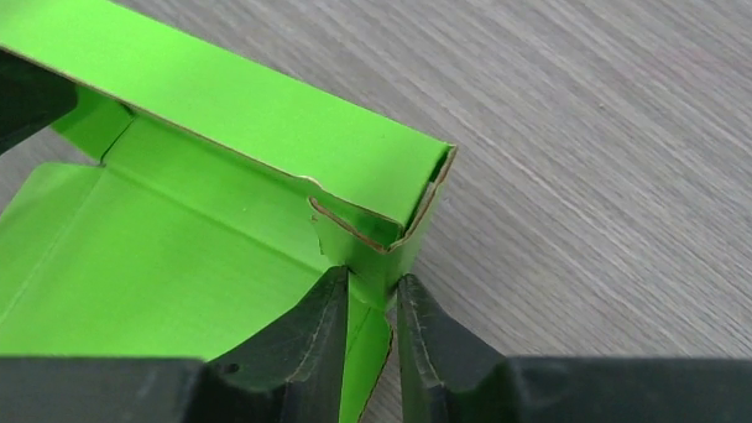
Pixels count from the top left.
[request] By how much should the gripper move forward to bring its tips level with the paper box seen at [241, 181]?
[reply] 45 mm
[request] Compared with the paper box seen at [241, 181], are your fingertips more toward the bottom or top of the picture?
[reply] bottom
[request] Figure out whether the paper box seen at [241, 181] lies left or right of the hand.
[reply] left
